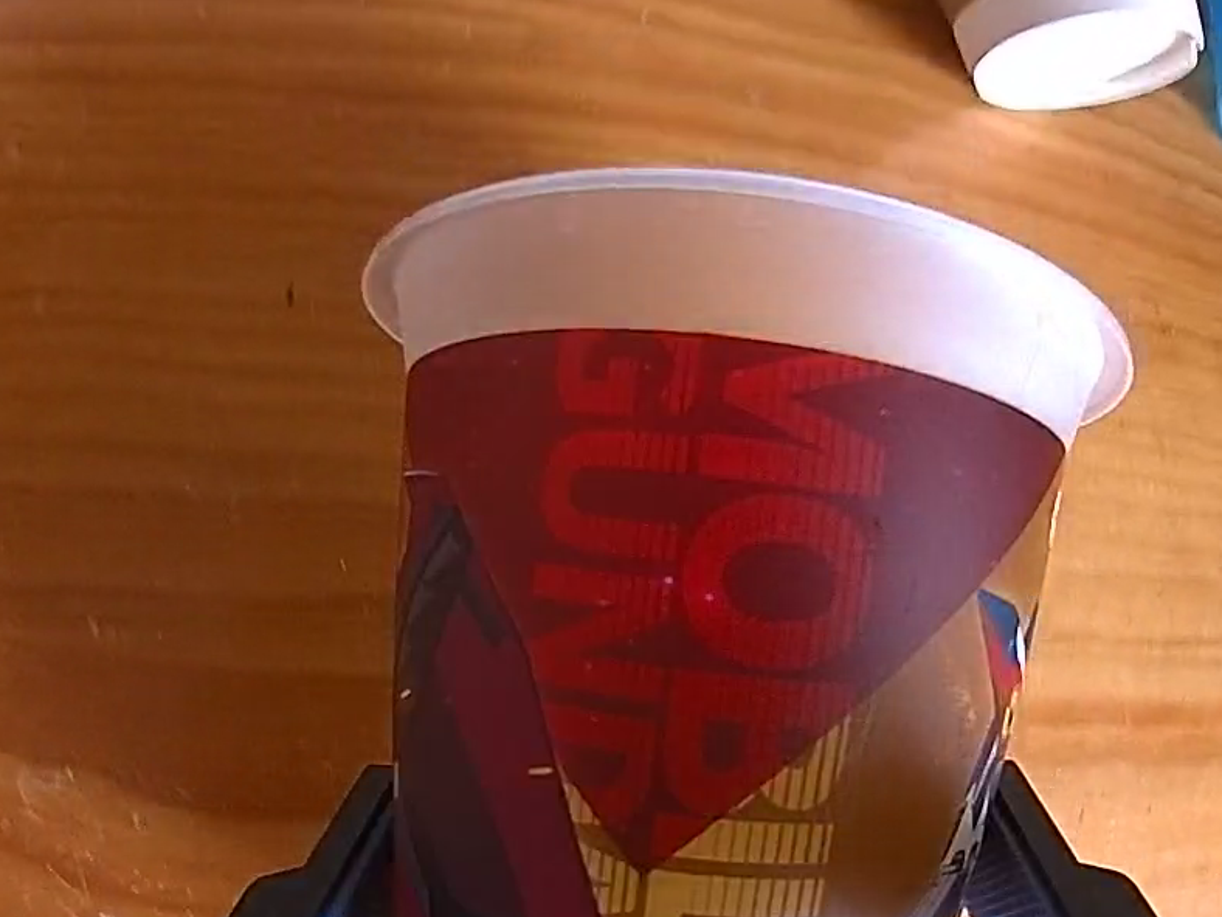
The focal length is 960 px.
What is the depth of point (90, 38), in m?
0.141
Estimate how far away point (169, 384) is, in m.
0.142
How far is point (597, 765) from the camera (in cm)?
7.5
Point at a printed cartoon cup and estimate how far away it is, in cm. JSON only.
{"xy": [735, 446], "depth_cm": 7.4}
